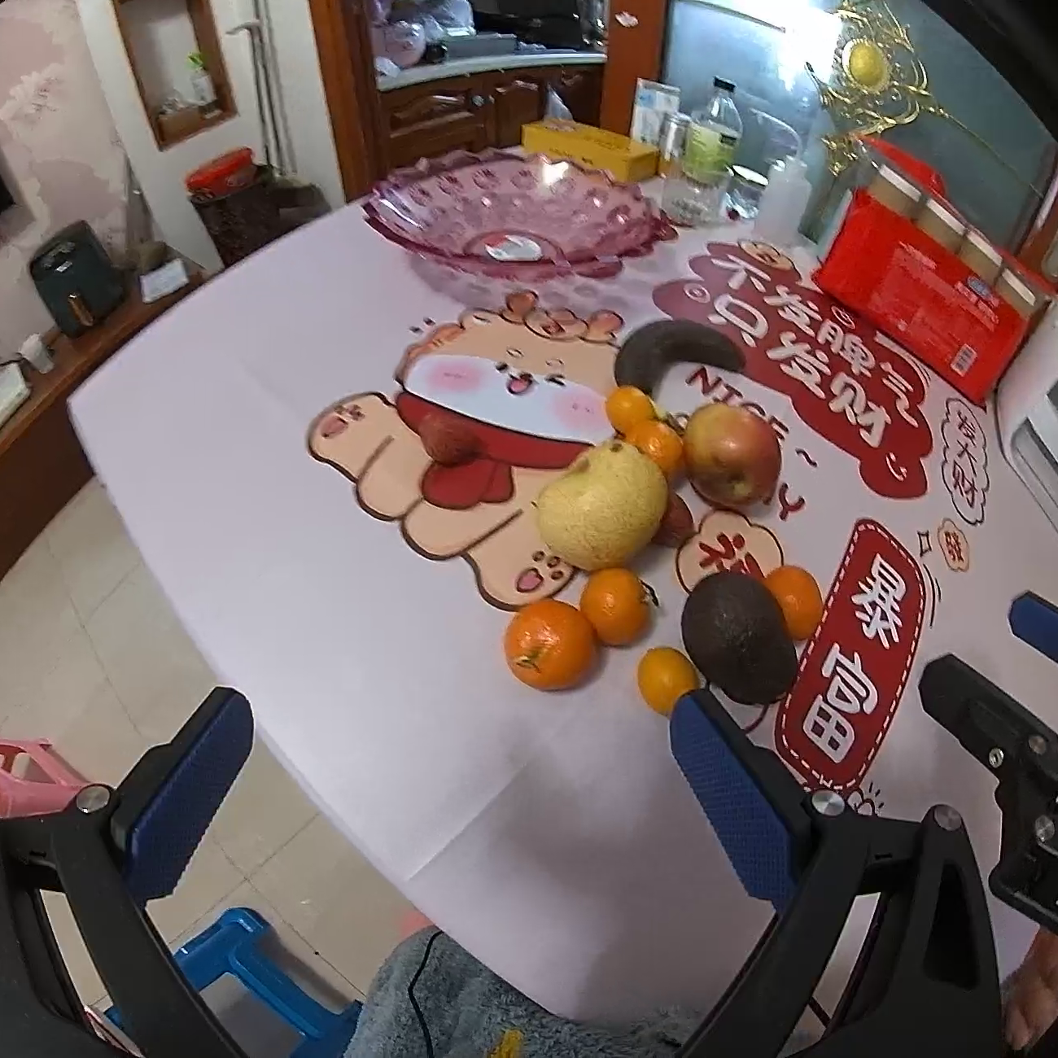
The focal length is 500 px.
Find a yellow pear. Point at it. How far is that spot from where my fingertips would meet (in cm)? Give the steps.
Where the fingertips would meet: at (454, 682), depth ~ 13.1 cm
Yellow pear: at (601, 512), depth ~ 23.3 cm
Ahead = object depth - fingertip depth = 23.3 - 13.1 = 10.2 cm
Right of the fingertips ~ 7.0 cm
Down from the fingertips ~ -5.4 cm
Straight-line distance = sqrt(ahead**2 + right**2 + down**2) = sqrt(10.2**2 + 7.0**2 + (-5.4)**2) = 13.5 cm
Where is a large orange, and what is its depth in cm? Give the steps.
Pixel: (547, 637)
Opposite edges: (504, 644), (596, 644)
Size in pixels = 596 - 504 = 92 px
True size ~ 4.5 cm
Distance = focal length * true size / size in pixels = 500 * 4.5 / 92 = 24.5 cm
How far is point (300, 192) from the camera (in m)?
1.20
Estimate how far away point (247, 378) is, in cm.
36.7
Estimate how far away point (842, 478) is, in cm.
30.6
